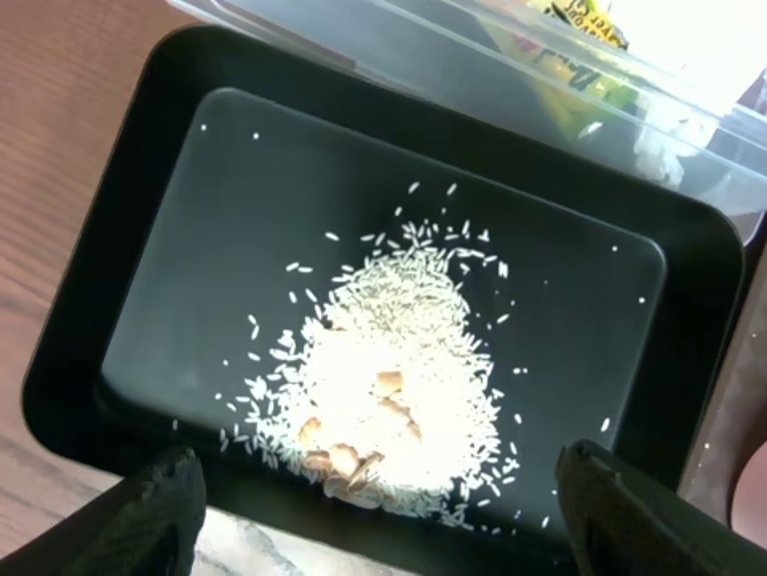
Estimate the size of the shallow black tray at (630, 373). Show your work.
Real size ~ 27.1 cm
Edges: (87, 222), (690, 439)
Apparent size = sqrt((690 - 87)**2 + (439 - 222)**2) = 641 px
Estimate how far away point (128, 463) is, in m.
0.22
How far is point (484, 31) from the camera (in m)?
0.17
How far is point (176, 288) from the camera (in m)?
0.25
